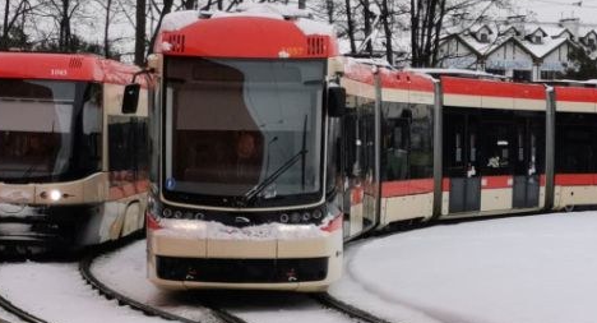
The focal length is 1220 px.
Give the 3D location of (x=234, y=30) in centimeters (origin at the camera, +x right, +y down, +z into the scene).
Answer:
(-69, -141, 1318)

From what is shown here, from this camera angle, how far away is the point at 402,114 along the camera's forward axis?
876 inches

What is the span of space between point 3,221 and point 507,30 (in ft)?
106

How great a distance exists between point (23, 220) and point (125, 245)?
12.4 ft

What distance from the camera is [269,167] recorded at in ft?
42.4

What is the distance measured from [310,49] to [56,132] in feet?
19.0

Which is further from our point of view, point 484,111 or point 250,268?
point 484,111

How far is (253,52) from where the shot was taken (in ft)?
42.8

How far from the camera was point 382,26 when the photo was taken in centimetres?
3984

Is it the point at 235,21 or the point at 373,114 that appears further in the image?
the point at 373,114

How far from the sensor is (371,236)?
2215 cm

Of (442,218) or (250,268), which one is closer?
(250,268)

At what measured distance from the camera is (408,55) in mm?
43025

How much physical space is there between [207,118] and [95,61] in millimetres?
5778

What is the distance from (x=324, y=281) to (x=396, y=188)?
9.14m

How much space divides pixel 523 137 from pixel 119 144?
1127cm

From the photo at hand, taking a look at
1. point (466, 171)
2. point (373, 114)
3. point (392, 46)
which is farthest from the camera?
point (392, 46)

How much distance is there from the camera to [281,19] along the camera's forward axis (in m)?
13.5

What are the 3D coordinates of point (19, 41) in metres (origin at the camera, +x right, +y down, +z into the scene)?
(-10.68, -4.60, 47.33)

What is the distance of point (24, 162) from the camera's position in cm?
1753

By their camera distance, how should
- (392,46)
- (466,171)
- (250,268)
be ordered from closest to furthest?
(250,268) → (466,171) → (392,46)

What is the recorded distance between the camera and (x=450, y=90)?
82.5 ft

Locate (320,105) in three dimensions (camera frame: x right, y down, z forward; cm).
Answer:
(24, -60, 1310)
